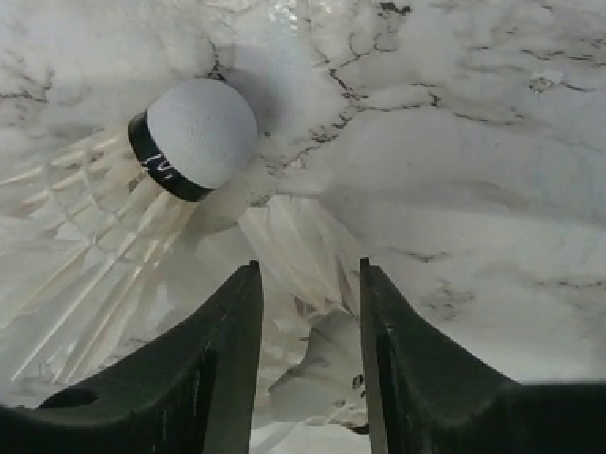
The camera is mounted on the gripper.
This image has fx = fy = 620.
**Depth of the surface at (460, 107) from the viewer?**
14.6 cm

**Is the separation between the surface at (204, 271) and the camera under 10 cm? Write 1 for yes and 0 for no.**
0

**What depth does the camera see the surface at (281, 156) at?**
16.9 cm

